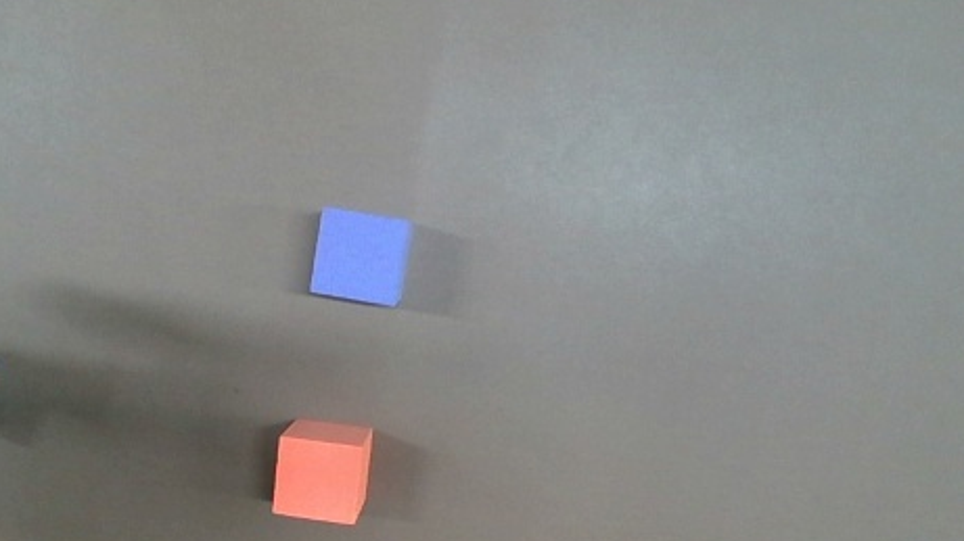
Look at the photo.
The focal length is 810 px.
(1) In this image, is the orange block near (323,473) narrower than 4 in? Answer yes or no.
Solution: yes
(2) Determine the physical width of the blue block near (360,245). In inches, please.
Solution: 2.5 in
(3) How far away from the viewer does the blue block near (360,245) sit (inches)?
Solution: 22.2 in
